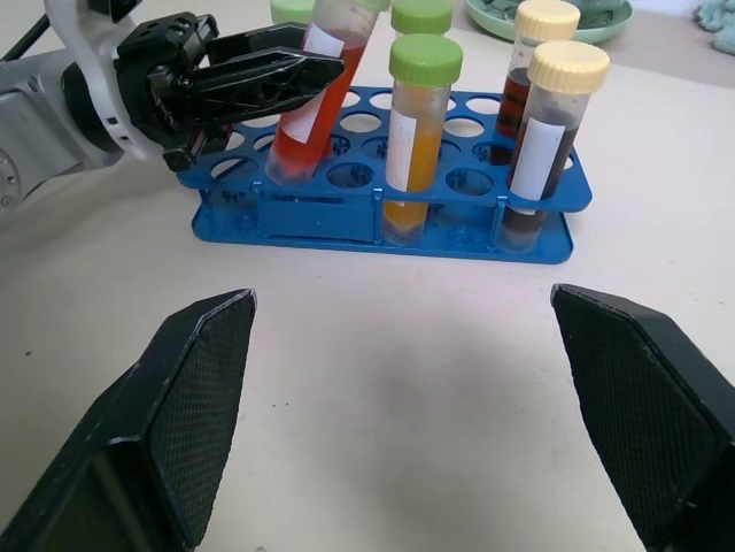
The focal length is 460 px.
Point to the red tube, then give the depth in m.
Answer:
(314,101), 0.223 m

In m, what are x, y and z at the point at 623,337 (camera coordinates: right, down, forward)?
(0.043, 0.010, 0.075)

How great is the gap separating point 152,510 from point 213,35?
0.805 feet

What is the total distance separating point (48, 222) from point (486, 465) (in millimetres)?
306

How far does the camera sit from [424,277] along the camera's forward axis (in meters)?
0.269

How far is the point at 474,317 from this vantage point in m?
0.249

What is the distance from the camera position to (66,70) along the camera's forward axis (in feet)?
0.729

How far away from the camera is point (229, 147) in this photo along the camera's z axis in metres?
0.292

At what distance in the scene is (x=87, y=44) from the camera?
0.195 metres

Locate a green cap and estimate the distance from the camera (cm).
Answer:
[425,61], 19.9 cm

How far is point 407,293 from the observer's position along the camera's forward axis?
0.855ft

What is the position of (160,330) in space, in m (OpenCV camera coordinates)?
(-0.033, 0.009, 0.072)

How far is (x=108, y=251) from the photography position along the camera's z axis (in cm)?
28.2

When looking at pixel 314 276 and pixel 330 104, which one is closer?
pixel 330 104

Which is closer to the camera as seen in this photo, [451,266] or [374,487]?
[374,487]

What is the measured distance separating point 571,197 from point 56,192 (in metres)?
0.340

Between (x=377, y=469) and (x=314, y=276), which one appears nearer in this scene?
(x=377, y=469)

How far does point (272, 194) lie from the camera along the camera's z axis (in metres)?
0.255

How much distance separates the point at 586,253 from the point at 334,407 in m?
0.184

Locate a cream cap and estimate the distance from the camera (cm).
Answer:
(569, 68), 20.0 cm
